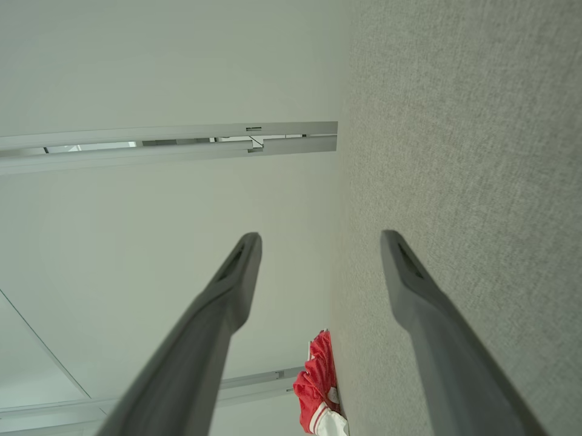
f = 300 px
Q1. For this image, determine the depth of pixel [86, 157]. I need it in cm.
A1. roughly 68.3 centimeters

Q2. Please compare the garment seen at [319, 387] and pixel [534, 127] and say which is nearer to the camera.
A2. pixel [534, 127]

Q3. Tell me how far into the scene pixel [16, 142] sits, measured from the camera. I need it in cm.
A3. roughly 65.0 centimeters

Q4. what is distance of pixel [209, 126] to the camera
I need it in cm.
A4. roughly 69.4 centimeters

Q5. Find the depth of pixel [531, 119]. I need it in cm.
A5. roughly 10.9 centimeters

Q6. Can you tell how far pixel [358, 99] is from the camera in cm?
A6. roughly 29.2 centimeters

